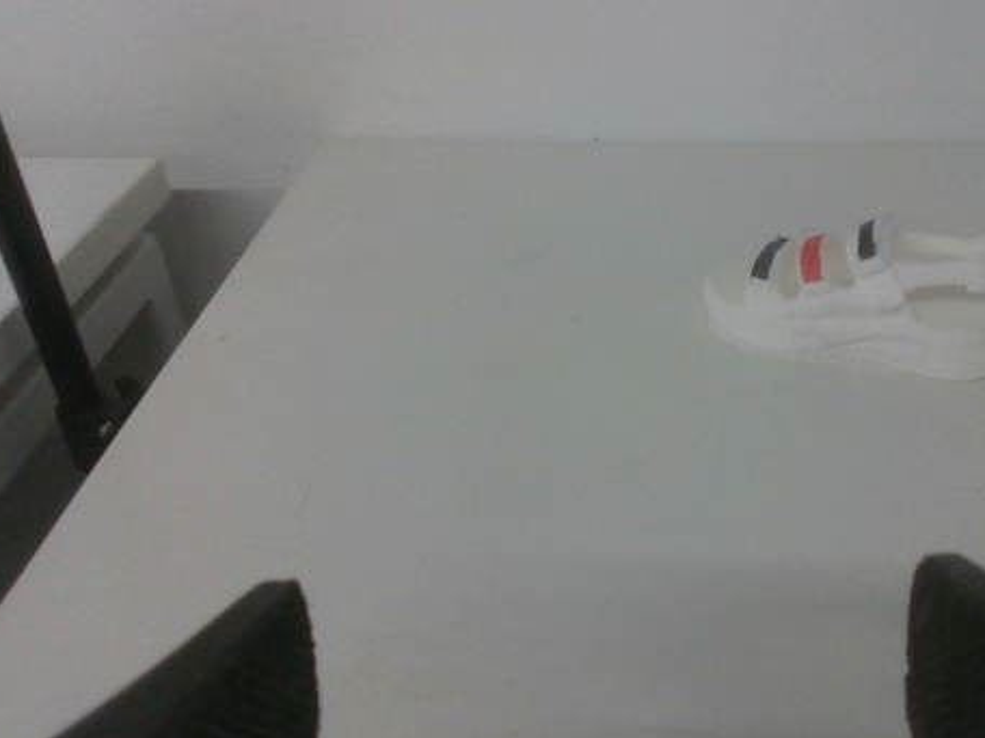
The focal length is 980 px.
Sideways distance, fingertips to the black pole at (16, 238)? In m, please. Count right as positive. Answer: -0.244
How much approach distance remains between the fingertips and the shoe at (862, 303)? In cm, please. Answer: 29.7
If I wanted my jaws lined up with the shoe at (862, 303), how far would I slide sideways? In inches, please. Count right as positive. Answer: +4.4
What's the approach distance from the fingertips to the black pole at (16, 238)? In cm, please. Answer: 31.3
